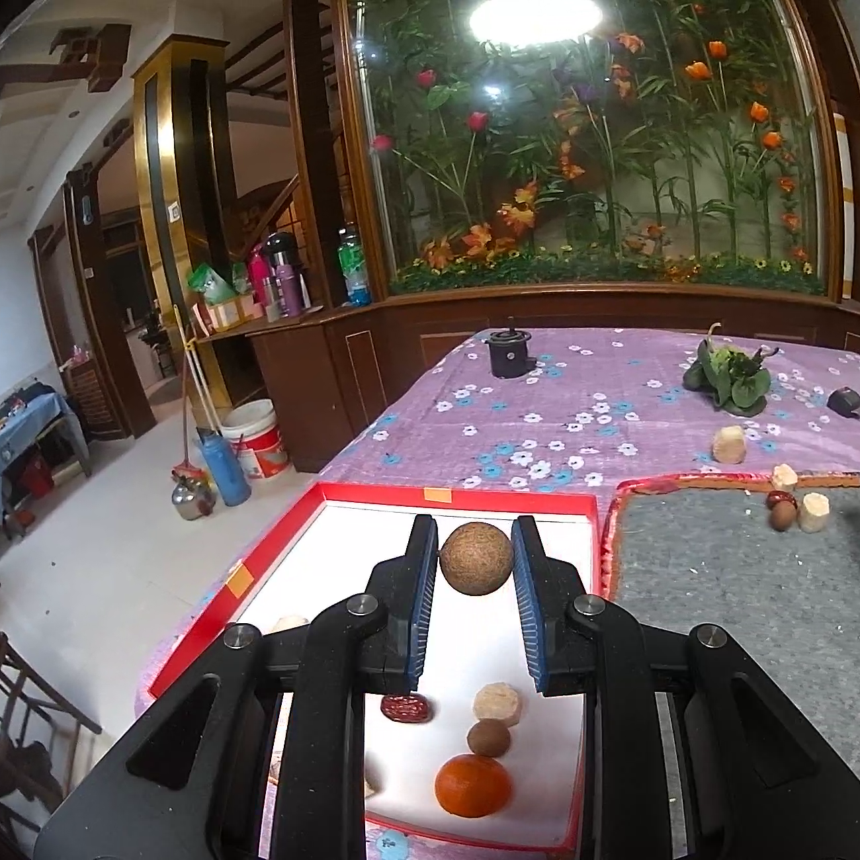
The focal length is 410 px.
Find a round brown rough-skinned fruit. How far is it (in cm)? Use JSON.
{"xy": [475, 559], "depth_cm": 10.4}
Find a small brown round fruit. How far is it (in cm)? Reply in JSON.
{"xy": [489, 738], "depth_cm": 15.6}
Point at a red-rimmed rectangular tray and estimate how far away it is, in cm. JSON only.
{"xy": [451, 493], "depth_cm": 34.3}
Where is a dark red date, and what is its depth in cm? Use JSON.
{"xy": [406, 708], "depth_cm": 17.6}
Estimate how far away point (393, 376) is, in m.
1.632
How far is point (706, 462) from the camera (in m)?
0.361
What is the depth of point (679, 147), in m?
1.020
